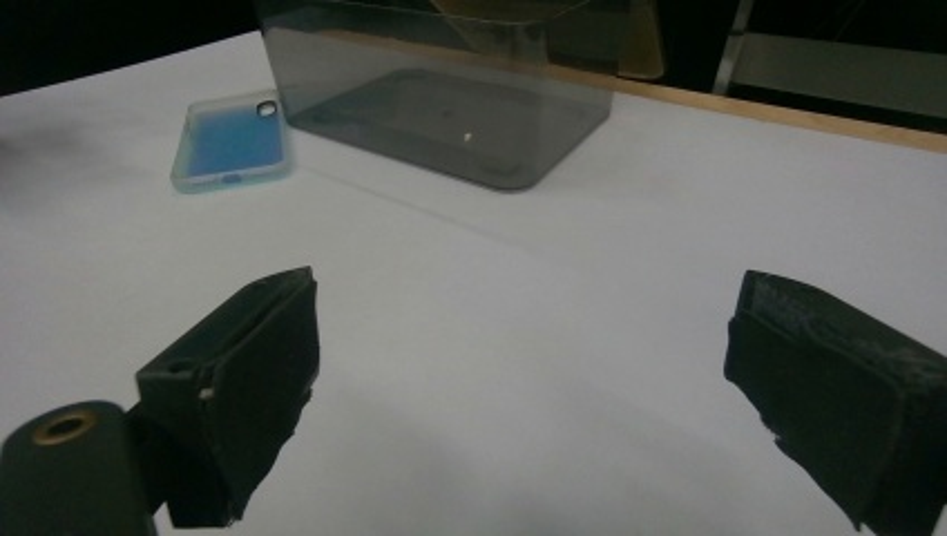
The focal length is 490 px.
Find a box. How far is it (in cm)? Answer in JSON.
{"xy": [423, 81], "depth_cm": 28.7}
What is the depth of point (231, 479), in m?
0.064
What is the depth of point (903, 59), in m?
1.291
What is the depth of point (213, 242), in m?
0.269
